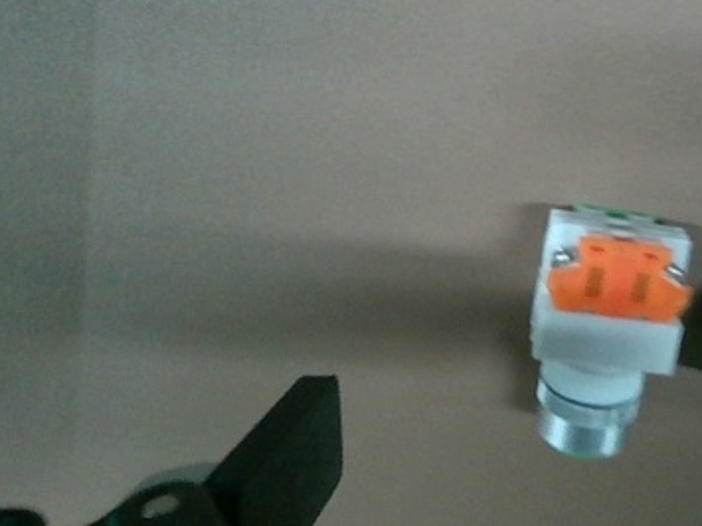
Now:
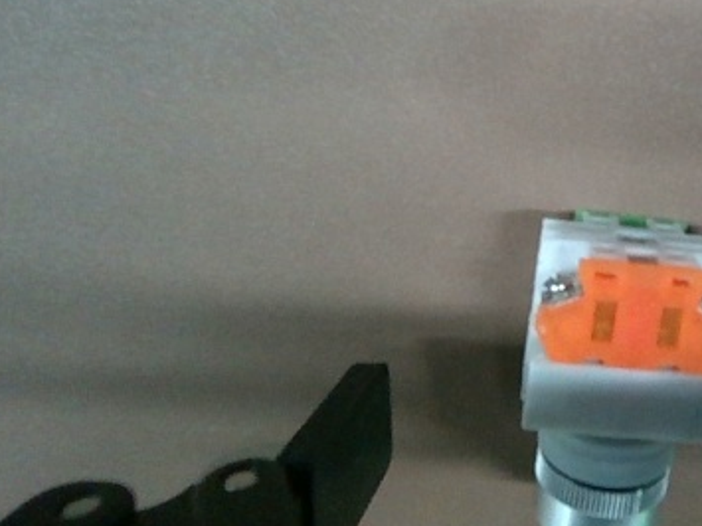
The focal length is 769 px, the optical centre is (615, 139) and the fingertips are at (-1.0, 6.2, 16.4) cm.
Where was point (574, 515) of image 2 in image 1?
[565, 425]
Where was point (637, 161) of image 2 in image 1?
[622, 168]
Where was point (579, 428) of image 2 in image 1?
[572, 360]
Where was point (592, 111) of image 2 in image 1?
[587, 130]
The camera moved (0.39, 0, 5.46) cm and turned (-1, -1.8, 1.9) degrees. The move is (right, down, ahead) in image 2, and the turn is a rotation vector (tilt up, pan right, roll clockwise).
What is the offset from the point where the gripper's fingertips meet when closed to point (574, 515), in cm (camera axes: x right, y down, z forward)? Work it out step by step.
Match in image 1: (565, 425)
Lens distortion: small
Corrected for the turn = (565, 425) rotated by (1, 1.8, -1.9) degrees = (599, 411)
Shift in y = 411 - 515 = -104 px
Pixels from centre = 411 - 139 = 272 px
Depth = (focal length · move down - pixels from centre · move ahead) / shift = (769 · 0 - 272 · 5.46) / (-104) = (0 - 1485.12) / (-104) = -1485.12 / (-104) = 14.3 cm
Right of the camera = (x - centre x) · depth / focal length = (574 - 615) · 14.3 / 769 = -0.8 cm
Down from the camera = (y - centre y) · depth / focal length = (515 - 139) · 14.3 / 769 = 7.0 cm
Offset = (right, down, depth) - fingertips = (-0.8, 7.0, 14.3) - (-1.0, 6.2, 16.4) = (0.2, 0.8, -2.1) cm
Between the fingers? yes
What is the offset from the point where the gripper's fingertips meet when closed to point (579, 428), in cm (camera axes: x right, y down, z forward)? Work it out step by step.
Match in image 1: (572, 360)
Lens distortion: small
Corrected for the turn = (572, 360) rotated by (1, 1.8, -1.9) degrees = (603, 346)
Shift in y = 346 - 428 = -82 px
Pixels from centre = 346 - 139 = 207 px
Depth = (focal length · move down - pixels from centre · move ahead) / shift = (769 · 0 - 207 · 5.46) / (-82) = (0 - 1130.22) / (-82) = -1130.22 / (-82) = 13.8 cm
Right of the camera = (x - centre x) · depth / focal length = (579 - 615) · 13.8 / 769 = -0.6 cm
Down from the camera = (y - centre y) · depth / focal length = (428 - 139) · 13.8 / 769 = 5.2 cm
Offset = (right, down, depth) - fingertips = (-0.6, 5.2, 13.8) - (-1.0, 6.2, 16.4) = (0.4, -1.0, -2.6) cm
Between the fingers? maybe
